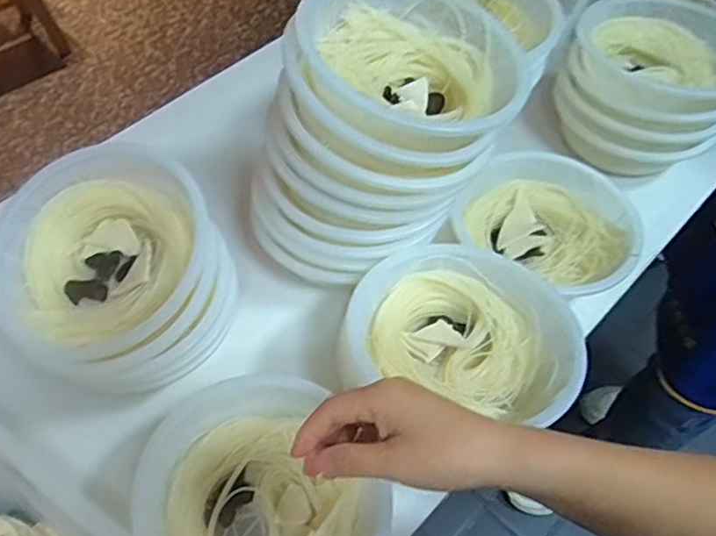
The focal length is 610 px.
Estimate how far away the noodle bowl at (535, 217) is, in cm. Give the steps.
Opposite edges: (475, 179), (637, 263)
Physical span: about 19.9 cm
Apparent span = sqrt((637 - 475)^2 + (263 - 179)^2) = 182 px
Depth = focal length * physical span / apparent span = 610 * 19.9 / 182 = 66.7 cm
